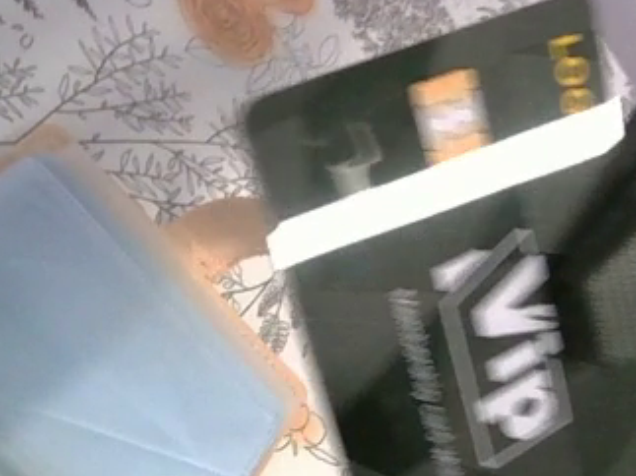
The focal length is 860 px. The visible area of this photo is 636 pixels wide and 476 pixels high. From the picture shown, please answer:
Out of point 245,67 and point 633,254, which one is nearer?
point 633,254

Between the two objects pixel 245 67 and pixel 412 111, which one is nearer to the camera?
pixel 412 111

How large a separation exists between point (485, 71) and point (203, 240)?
0.522 ft

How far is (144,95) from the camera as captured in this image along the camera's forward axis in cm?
25.5

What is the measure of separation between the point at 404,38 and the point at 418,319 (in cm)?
28.3

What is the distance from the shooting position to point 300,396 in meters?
0.25

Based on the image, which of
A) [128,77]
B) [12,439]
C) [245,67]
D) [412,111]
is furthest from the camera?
[245,67]

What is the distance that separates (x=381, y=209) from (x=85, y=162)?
0.15 metres

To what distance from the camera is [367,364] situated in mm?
101

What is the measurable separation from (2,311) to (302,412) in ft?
0.30

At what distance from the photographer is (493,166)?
10.3 centimetres

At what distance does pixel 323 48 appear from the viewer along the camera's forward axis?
0.33 metres

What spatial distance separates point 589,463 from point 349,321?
0.149 ft

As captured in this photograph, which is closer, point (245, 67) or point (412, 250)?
point (412, 250)

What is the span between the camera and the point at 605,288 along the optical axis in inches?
4.32

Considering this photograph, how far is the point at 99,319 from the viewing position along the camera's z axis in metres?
0.21

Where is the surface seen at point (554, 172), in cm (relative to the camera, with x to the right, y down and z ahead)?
(3.0, -0.8, 10.8)

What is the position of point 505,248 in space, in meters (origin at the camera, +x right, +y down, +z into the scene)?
(0.023, 0.001, 0.106)

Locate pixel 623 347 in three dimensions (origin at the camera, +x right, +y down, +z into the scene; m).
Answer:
(0.041, 0.015, 0.112)

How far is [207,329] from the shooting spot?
0.24 m

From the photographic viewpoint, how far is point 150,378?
212 mm

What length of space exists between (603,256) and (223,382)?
0.451 feet

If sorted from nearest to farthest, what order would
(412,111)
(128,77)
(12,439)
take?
1. (412,111)
2. (12,439)
3. (128,77)
